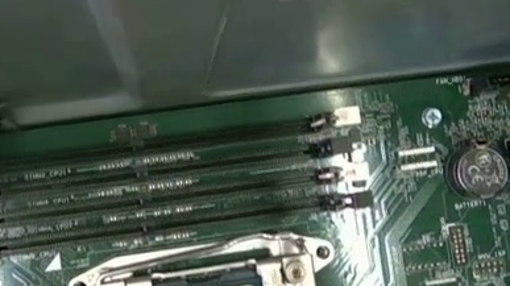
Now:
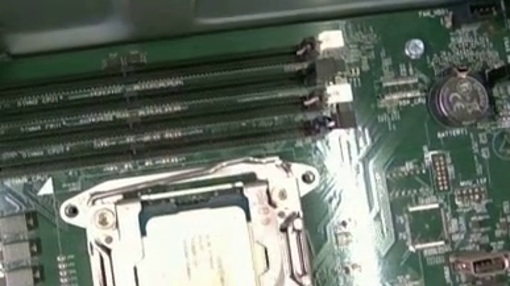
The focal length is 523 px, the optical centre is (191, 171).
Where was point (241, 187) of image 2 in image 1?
[254, 265]
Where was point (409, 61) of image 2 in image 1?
[426, 130]
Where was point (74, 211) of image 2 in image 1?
out of view
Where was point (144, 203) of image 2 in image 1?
[155, 282]
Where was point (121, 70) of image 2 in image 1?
[131, 143]
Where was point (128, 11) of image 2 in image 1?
[138, 86]
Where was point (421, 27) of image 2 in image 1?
[438, 95]
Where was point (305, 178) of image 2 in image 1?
[319, 253]
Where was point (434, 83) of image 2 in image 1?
[451, 153]
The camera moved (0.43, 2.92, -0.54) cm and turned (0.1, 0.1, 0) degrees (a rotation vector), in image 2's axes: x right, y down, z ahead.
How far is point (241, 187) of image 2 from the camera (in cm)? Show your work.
In image 1: (254, 265)
Lens distortion: small
With the camera's turn undone = (254, 265) rotated by (-0.1, -0.1, 0) degrees = (253, 266)
Shift in y = 266 - 187 = 79 px
Pixels from centre = 266 - 171 = 95 px
Depth = (focal length * move down - pixels from centre * move ahead) / shift = (523 * 2.92 - 95 * (-0.54)) / 79 = (1527.16 - (-51.3)) / 79 = 1578.46 / 79 = 20.0 cm
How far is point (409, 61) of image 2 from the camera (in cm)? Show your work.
In image 1: (426, 130)
Lens distortion: small
With the camera's turn undone = (426, 130) rotated by (-0.1, -0.1, 0) degrees = (425, 131)
Shift in y = 131 - 61 = 70 px
Pixels from centre = 131 - 171 = -40 px
Depth = (focal length * move down - pixels from centre * move ahead) / shift = (523 * 2.92 - (-40) * (-0.54)) / 70 = (1527.16 - 21.6) / 70 = 1505.56 / 70 = 21.5 cm
